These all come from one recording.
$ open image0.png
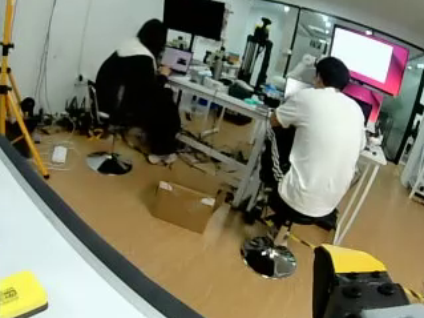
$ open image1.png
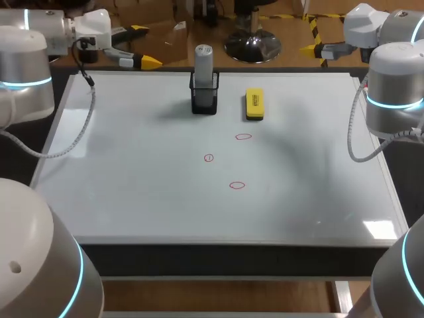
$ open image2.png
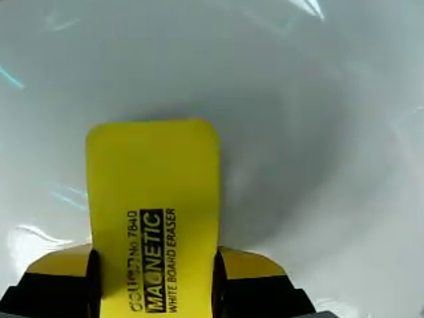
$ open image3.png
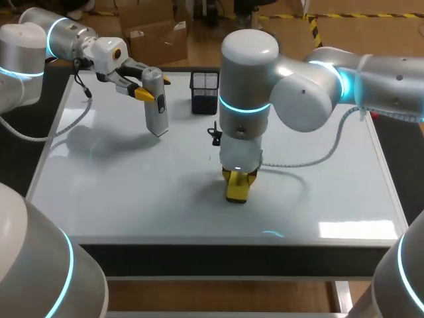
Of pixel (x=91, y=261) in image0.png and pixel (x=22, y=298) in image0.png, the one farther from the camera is pixel (x=91, y=261) in image0.png.
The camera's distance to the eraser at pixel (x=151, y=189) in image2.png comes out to 0.09 meters.
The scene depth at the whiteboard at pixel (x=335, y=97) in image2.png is 0.14 meters.
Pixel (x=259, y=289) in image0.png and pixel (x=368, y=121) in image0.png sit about 1.40 meters from each other.
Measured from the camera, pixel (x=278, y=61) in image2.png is 0.14 meters away.
